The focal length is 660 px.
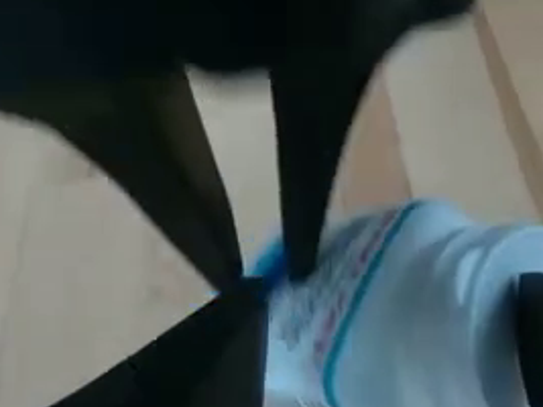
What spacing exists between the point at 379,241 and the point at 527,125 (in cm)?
11.4

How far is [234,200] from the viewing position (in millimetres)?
231

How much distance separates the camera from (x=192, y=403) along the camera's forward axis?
68mm

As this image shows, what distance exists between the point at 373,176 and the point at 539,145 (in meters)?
0.055

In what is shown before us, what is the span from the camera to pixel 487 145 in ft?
0.701

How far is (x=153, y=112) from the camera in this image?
0.318 feet

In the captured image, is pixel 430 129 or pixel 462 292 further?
pixel 430 129

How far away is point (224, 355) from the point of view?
0.260 ft

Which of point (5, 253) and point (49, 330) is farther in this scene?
point (5, 253)

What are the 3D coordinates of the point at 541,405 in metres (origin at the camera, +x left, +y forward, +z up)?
(-0.038, 0.090, -0.029)

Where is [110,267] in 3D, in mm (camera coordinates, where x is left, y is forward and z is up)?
(52, 222, -21)

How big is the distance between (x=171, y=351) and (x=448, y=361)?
0.169ft

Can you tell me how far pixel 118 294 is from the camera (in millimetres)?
215

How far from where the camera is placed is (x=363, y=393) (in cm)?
11.8

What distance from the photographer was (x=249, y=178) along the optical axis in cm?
23.7

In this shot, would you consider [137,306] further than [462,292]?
Yes

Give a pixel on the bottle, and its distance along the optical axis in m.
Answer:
(403, 326), 0.116 m

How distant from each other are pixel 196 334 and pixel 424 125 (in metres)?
0.161
